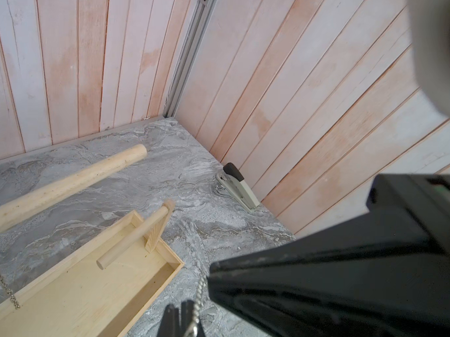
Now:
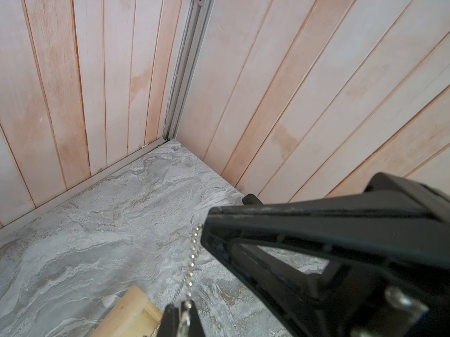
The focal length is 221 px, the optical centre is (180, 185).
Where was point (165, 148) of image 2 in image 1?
[164, 122]
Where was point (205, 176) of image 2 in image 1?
[195, 148]
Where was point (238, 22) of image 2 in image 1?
[232, 22]
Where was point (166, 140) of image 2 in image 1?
[165, 117]
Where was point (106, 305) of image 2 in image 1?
[104, 217]
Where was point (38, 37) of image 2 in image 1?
[82, 1]
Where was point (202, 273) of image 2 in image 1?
[183, 213]
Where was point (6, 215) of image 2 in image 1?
[30, 142]
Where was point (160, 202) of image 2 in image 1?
[154, 159]
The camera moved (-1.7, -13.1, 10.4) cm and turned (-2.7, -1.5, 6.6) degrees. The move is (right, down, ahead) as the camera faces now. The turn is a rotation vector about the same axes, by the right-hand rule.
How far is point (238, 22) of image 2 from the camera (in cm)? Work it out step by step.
In image 1: (232, 22)
Lens distortion: small, but non-square pixels can throw off triangulation
Depth by eye ≈ 46.3 cm
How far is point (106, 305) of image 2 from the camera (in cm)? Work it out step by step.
In image 1: (104, 217)
Lens distortion: small, but non-square pixels can throw off triangulation
Depth by eye ≈ 37.7 cm
